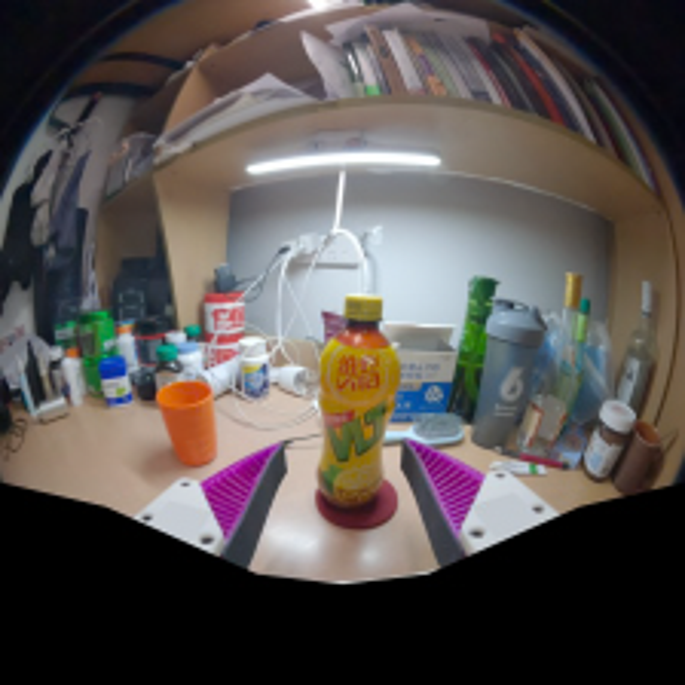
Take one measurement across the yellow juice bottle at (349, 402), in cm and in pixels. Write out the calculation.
Real size ≈ 5.3 cm
Opposite edges: (319, 402), (392, 402)
Size in the image = 392 - 319 = 73 px
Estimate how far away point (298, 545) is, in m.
0.190
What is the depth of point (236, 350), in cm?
59.4
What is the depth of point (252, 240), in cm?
73.8
